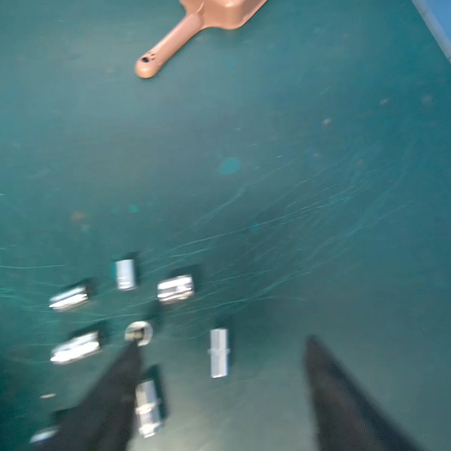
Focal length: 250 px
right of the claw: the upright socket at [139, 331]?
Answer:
no
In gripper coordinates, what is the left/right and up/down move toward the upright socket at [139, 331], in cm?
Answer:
6.0 to the left and 5.9 down
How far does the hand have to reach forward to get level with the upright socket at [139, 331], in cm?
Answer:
6.5
